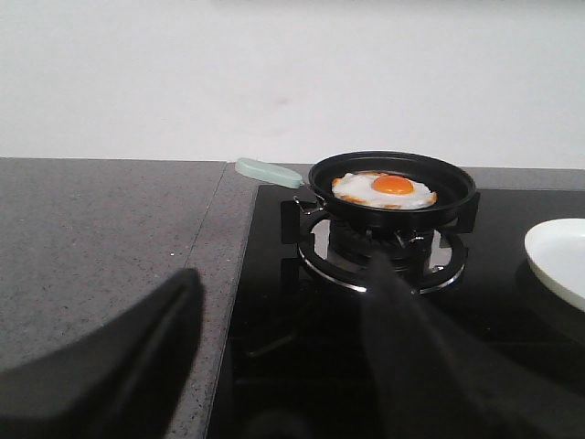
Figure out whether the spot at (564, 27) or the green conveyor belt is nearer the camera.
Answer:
not in frame
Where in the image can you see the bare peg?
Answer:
no bare peg visible
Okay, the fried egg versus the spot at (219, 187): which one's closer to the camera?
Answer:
the fried egg
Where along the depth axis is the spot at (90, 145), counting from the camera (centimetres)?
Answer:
73.3 cm
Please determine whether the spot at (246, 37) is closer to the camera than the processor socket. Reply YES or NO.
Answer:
not in this picture
